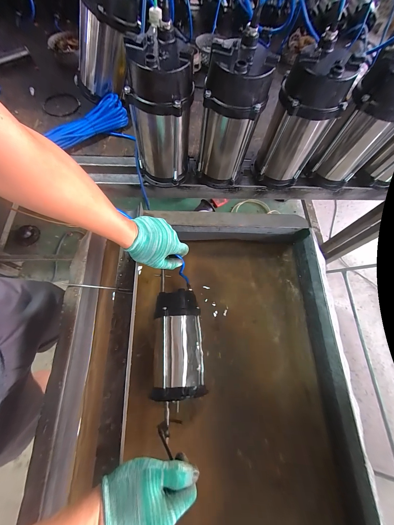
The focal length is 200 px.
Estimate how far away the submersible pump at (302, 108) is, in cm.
45.9
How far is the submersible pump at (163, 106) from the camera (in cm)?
44.2
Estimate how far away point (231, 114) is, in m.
0.409
